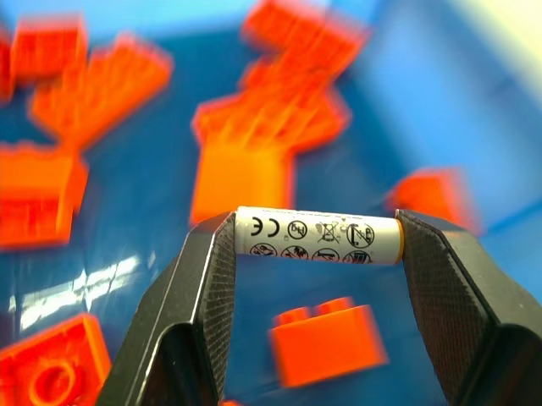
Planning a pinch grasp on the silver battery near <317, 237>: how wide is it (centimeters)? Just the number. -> 1.3
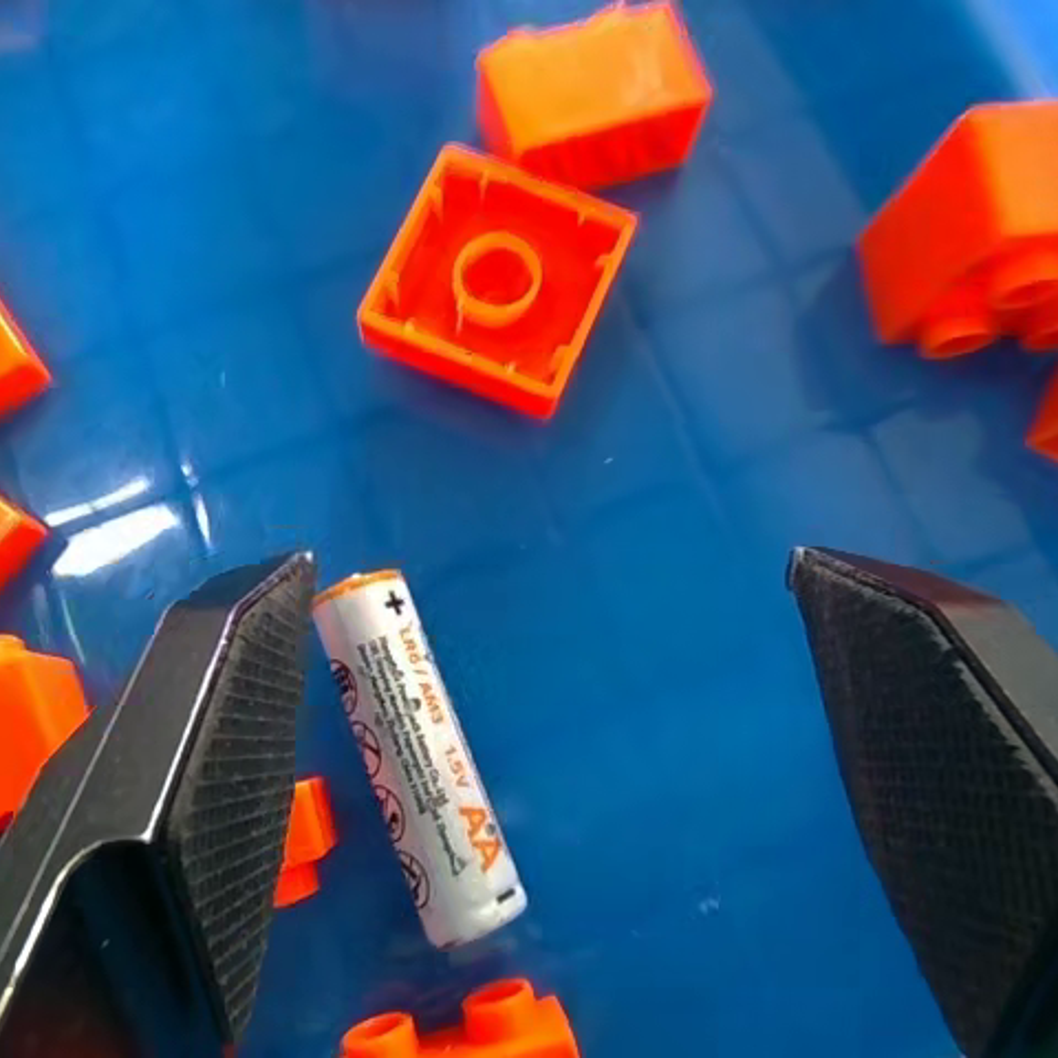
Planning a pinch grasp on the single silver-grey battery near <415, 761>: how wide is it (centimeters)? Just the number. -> 1.4
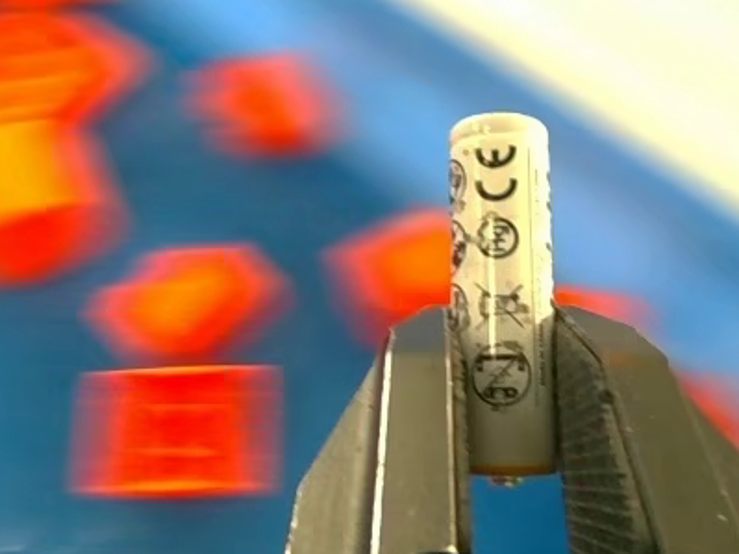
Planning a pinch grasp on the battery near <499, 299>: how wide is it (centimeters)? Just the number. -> 1.3
